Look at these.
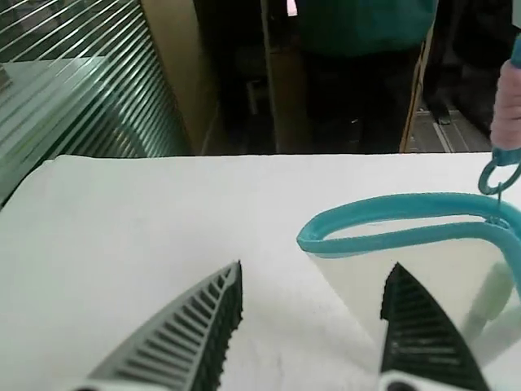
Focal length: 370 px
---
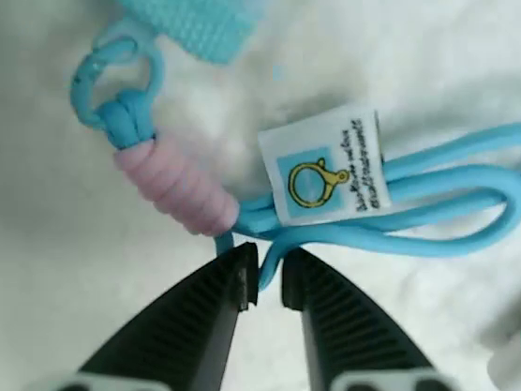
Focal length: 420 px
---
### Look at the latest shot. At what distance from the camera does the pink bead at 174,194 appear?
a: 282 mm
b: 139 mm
b: 139 mm

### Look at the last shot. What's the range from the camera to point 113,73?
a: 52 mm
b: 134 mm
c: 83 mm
b: 134 mm

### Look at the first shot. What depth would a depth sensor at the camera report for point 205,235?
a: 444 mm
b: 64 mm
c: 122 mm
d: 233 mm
a: 444 mm

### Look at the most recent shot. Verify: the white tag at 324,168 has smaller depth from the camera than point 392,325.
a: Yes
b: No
b: No

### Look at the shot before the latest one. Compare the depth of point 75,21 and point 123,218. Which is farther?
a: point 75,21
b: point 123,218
a: point 75,21

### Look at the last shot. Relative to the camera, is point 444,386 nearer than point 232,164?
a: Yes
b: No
a: Yes

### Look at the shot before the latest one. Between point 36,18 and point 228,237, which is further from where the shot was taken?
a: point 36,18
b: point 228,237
a: point 36,18

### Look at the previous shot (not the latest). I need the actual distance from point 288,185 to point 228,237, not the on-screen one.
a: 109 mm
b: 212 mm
a: 109 mm

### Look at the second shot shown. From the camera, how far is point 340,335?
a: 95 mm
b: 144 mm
a: 95 mm

